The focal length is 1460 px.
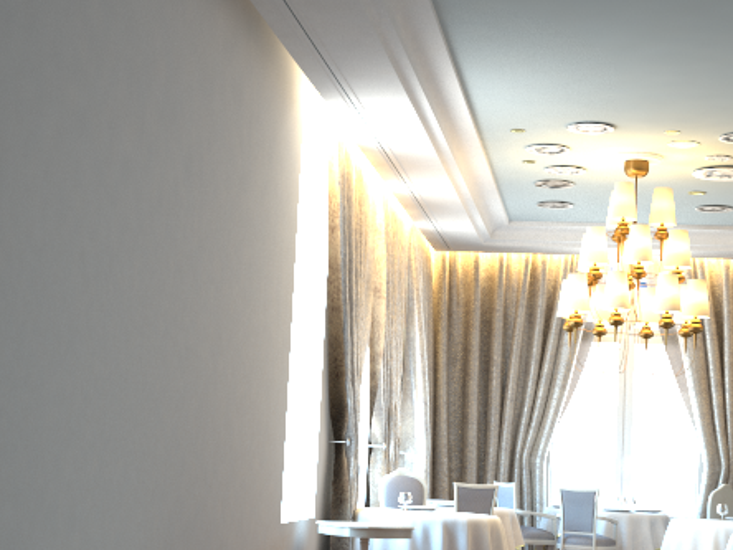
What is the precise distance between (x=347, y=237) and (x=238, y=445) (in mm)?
3652

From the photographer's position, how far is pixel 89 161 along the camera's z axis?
6.91 m

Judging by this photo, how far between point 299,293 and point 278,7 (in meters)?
4.27

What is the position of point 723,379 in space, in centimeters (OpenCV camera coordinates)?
(450, 131, 1852)

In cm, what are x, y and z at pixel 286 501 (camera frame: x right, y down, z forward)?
(-70, 198, 1275)

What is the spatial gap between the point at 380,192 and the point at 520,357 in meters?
4.78

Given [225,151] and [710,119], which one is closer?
[225,151]

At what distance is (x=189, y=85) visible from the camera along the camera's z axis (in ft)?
27.9

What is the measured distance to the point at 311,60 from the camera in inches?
406

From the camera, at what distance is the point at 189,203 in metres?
8.58

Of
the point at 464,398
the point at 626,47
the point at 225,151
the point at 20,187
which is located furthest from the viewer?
the point at 464,398

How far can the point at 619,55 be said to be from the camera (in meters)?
10.7

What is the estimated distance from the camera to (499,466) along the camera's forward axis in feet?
61.3

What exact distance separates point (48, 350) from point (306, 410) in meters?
6.48

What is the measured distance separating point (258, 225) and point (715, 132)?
479 centimetres

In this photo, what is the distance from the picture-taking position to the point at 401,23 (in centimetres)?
988

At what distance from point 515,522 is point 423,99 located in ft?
19.9

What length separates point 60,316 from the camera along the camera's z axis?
6584mm

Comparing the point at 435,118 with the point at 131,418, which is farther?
the point at 435,118

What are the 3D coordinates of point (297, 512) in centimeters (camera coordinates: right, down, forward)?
(-60, 207, 1272)

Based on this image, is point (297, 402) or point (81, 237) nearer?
point (81, 237)

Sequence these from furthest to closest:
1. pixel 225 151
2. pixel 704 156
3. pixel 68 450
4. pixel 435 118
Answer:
pixel 704 156, pixel 435 118, pixel 225 151, pixel 68 450

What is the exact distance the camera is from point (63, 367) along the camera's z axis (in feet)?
21.8
